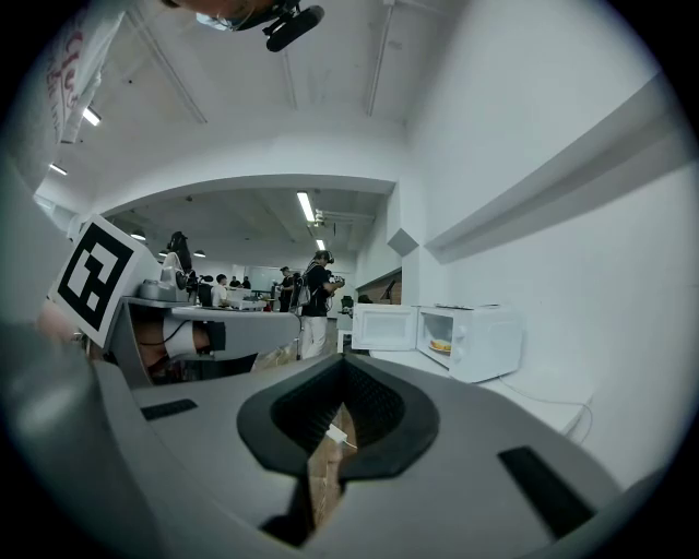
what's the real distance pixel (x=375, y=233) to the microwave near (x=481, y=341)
roughly 10.9 feet
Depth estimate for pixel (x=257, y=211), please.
roughly 12.6 feet
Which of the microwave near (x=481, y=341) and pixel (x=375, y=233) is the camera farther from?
pixel (x=375, y=233)
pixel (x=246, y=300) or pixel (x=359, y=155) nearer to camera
pixel (x=359, y=155)
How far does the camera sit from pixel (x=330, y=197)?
roughly 11.1 feet
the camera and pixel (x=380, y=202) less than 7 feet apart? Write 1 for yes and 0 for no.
0
